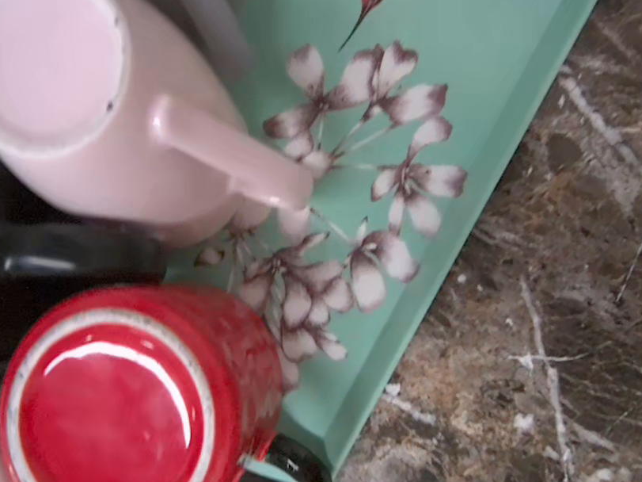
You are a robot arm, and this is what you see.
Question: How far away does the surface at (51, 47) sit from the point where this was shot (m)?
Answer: The surface at (51, 47) has a depth from the camera of 0.158 m.

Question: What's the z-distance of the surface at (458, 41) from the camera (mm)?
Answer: The range from the camera to the surface at (458, 41) is 259 mm.

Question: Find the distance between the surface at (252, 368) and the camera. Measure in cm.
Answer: Measured from the camera, the surface at (252, 368) is 19.6 cm away.

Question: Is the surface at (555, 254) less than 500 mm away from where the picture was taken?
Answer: Yes

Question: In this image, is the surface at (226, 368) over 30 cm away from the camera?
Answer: No

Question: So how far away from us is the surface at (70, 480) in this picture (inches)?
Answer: Looking through the camera, the surface at (70, 480) is about 6.4 in away.

